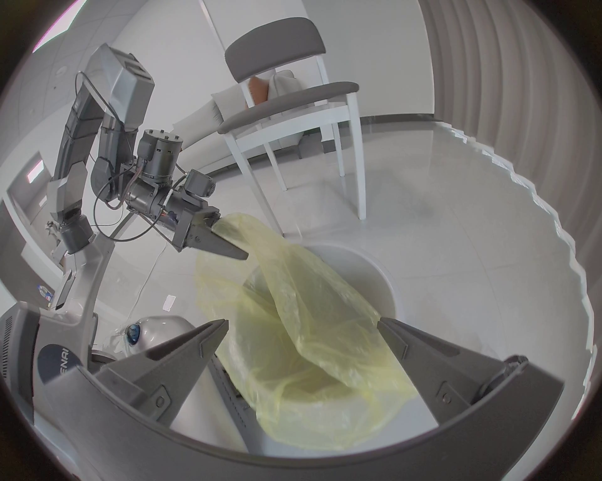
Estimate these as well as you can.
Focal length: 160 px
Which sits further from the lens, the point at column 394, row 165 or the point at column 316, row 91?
point at column 394, row 165
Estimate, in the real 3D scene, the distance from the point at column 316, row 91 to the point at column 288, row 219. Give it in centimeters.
50.8
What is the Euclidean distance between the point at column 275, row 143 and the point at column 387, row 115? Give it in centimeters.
130.2
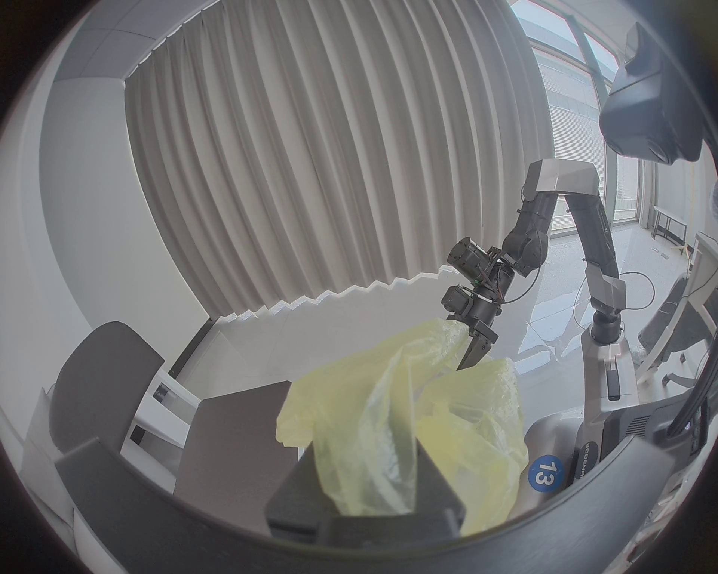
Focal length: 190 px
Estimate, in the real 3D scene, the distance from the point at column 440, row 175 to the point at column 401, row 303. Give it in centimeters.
91.2
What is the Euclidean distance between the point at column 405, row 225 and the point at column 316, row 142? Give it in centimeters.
81.5
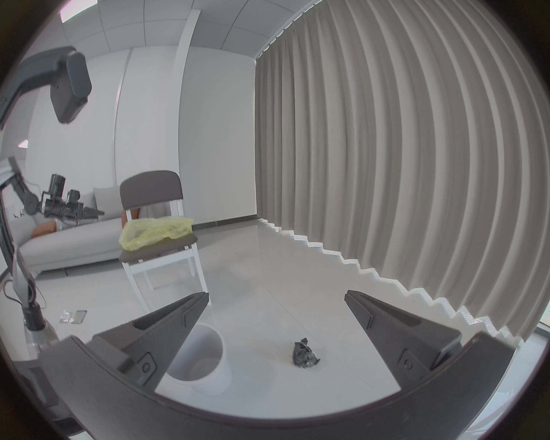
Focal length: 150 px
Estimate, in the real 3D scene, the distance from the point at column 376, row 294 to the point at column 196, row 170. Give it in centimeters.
238.3
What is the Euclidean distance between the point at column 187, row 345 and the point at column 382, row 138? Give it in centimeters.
149.2
